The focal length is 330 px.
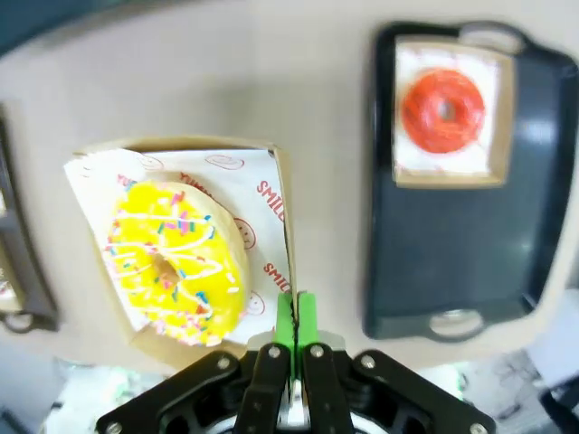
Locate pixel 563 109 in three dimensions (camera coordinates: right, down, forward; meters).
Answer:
(0.340, -0.145, 0.296)

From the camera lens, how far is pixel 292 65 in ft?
0.984

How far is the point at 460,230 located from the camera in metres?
0.366

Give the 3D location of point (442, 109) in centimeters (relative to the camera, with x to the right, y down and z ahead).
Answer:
(14.2, -10.9, 27.8)

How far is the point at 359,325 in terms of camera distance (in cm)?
42.6

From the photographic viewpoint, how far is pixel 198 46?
290 millimetres

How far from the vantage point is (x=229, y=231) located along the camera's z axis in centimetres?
13.6

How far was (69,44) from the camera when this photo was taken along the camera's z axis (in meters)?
0.281

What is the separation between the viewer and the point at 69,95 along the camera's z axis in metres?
0.306

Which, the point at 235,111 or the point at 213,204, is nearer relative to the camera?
the point at 213,204

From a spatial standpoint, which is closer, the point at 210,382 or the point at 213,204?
the point at 210,382

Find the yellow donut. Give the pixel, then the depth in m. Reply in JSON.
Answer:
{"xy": [173, 262], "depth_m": 0.138}

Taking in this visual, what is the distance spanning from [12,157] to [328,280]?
477 mm

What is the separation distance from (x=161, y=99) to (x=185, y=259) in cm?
24.8

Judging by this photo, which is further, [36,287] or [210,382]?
[36,287]

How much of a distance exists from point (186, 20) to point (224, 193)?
0.254 m

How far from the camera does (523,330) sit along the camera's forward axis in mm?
445

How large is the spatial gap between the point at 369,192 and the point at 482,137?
14.2 centimetres
